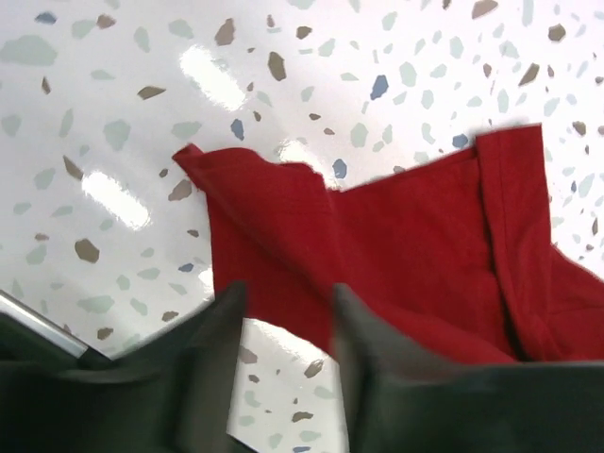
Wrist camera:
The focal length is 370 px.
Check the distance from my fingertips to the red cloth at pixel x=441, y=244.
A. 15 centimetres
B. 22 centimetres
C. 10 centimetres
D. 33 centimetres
B
